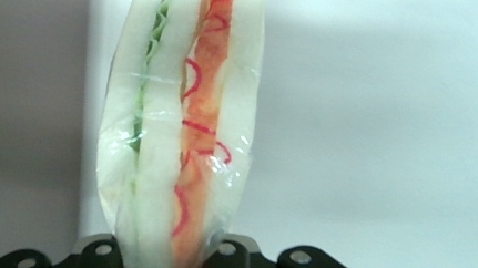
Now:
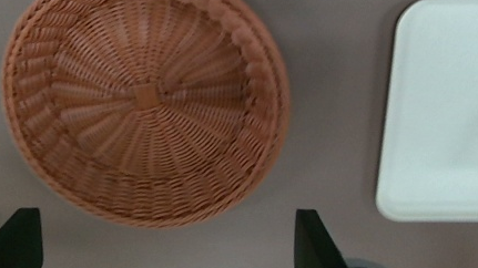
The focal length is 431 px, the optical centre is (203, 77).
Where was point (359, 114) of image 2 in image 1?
[61, 133]
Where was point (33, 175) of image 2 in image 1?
out of view
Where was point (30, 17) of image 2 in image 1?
out of view
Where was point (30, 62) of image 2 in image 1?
out of view
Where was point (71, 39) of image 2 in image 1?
out of view
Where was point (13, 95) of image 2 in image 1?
out of view
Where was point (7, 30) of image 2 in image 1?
out of view
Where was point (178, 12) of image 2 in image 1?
out of view
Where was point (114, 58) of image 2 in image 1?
out of view
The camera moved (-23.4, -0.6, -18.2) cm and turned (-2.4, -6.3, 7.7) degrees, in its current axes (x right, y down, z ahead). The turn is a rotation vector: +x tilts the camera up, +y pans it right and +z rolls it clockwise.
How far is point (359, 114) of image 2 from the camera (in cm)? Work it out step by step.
Same point in image 1: (61, 133)
Lens distortion: small
Corrected for the turn = (61, 133) rotated by (2.4, 6.3, -7.7) degrees = (120, 128)
Parallax in x = 120 − 359 = -239 px
Pixels from centre = 120 − 203 = -83 px
Depth = (focal length × move right − pixels from centre × move ahead) ÷ parallax = (431 × (-23.4) − (-83) × (-18.2)) ÷ (-239) = (-10085.4 − 1510.6) ÷ (-239) = -11596 ÷ (-239) = 48.5 cm
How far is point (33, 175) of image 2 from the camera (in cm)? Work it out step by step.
Same point in image 1: out of view, so can't triangulate
Depth by eye ≈ 53.4 cm
